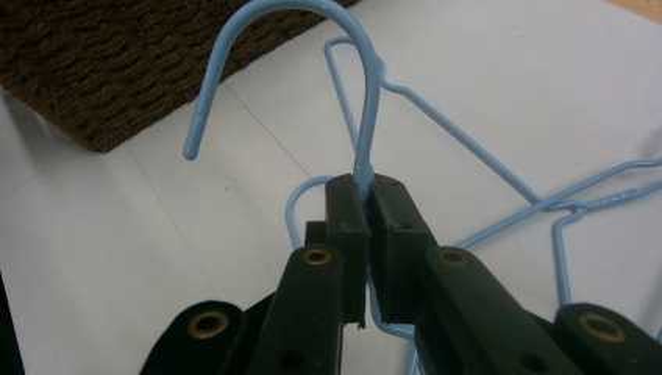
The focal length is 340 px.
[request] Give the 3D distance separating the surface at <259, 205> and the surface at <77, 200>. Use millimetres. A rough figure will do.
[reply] 138mm
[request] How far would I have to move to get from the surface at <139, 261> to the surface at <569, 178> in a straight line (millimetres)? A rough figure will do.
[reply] 281mm
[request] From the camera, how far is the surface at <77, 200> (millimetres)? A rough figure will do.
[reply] 245mm
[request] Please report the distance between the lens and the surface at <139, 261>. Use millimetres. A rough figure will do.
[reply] 218mm
